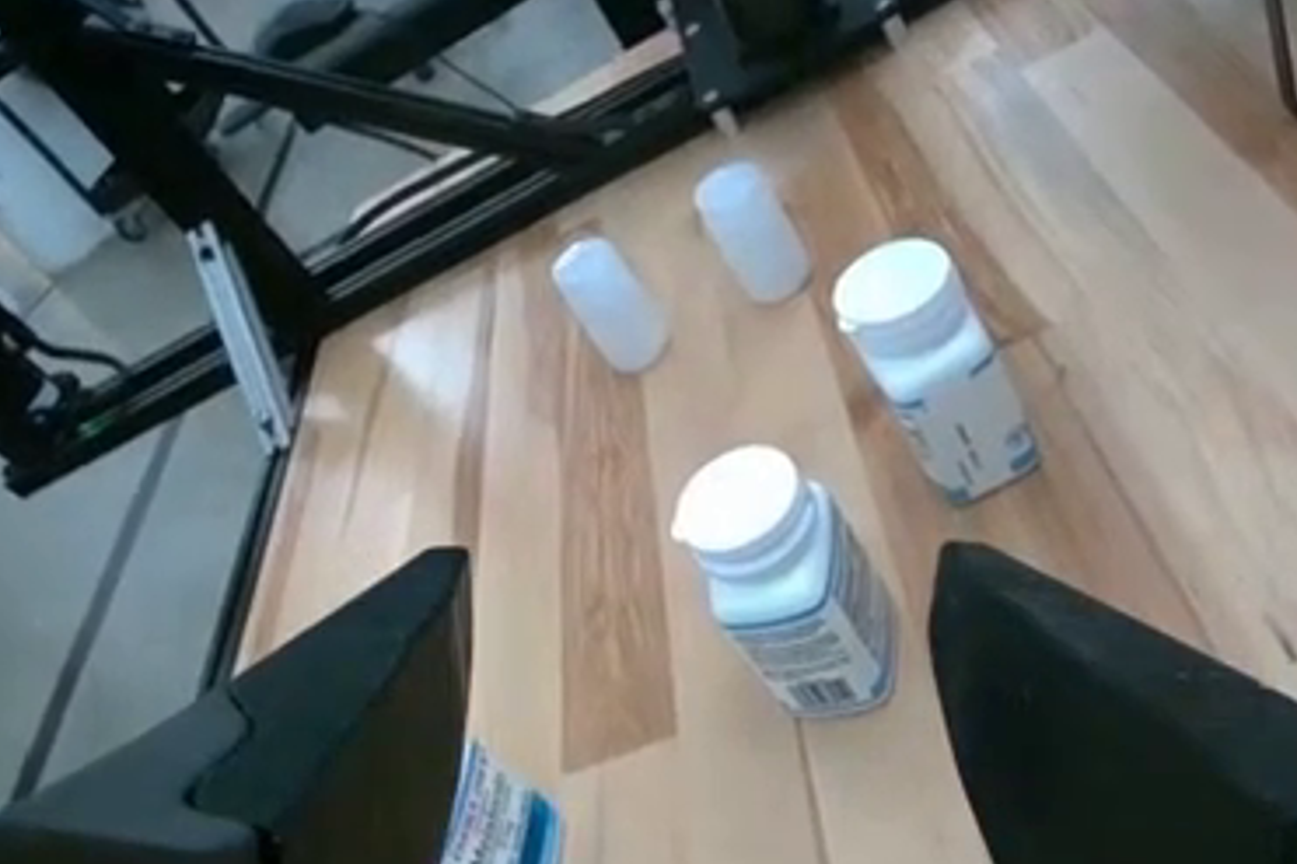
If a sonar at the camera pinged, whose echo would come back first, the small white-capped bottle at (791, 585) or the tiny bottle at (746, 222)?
the small white-capped bottle
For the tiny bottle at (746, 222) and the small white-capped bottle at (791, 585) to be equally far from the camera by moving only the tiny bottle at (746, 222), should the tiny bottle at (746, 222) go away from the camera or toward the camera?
toward the camera
